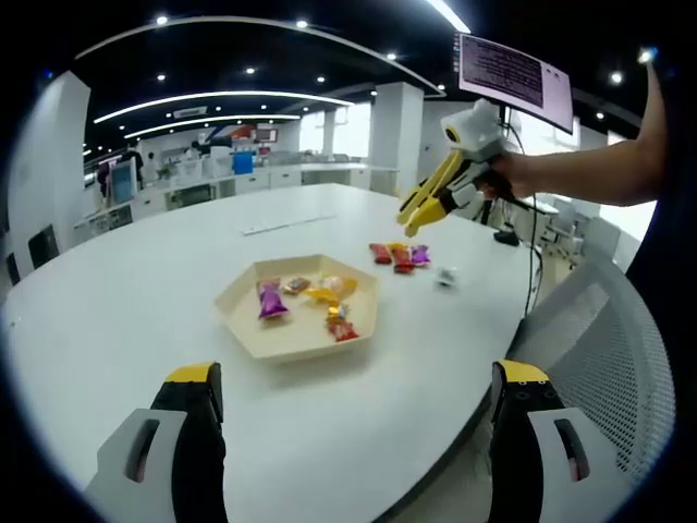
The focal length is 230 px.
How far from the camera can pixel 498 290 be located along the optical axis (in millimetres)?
371

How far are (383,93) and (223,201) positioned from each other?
176.32 inches

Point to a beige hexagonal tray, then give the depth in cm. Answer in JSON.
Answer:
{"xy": [252, 327], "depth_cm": 25.2}

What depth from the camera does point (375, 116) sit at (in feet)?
13.381

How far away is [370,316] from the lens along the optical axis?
0.273 metres

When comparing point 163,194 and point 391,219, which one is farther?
point 163,194

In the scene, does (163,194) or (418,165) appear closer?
(163,194)

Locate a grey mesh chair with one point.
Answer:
(610, 371)

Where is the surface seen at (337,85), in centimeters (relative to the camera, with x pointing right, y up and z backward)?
(-43.9, 418.3, -411.5)

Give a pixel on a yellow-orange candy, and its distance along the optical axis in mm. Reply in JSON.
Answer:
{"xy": [325, 292], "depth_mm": 299}

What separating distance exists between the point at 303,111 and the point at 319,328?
281.09 inches

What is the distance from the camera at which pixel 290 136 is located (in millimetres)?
5725

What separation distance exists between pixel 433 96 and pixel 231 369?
5608 millimetres

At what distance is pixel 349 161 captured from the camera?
456.2 cm

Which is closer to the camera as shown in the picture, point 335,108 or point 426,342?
point 426,342

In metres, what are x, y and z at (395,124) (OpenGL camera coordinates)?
(0.773, 2.747, -3.825)

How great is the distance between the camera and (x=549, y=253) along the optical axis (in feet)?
8.847

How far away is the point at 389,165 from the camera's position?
166.02 inches

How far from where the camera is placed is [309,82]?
12.749 ft

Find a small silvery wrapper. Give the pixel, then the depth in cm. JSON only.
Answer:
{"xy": [445, 277], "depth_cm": 38.7}

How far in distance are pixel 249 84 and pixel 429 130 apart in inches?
165.78

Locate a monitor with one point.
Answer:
(513,75)

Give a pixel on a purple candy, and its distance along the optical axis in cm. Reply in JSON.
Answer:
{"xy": [268, 302], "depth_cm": 27.2}
